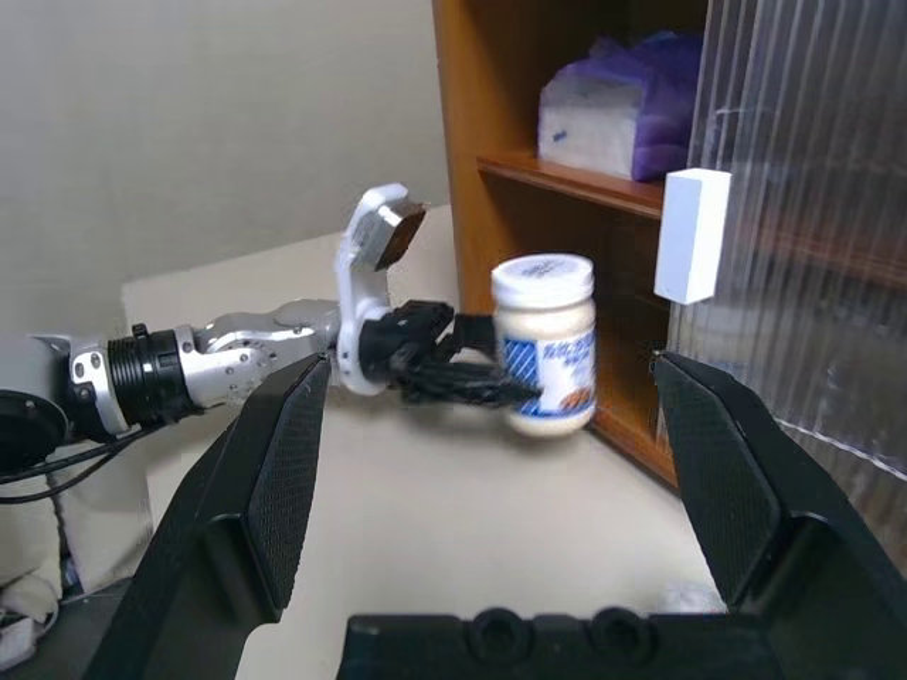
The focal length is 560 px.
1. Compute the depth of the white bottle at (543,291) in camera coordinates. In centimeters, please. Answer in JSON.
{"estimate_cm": 29.4}
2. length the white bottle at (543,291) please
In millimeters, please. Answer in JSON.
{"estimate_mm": 105}
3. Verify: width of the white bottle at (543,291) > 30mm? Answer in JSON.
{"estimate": true}
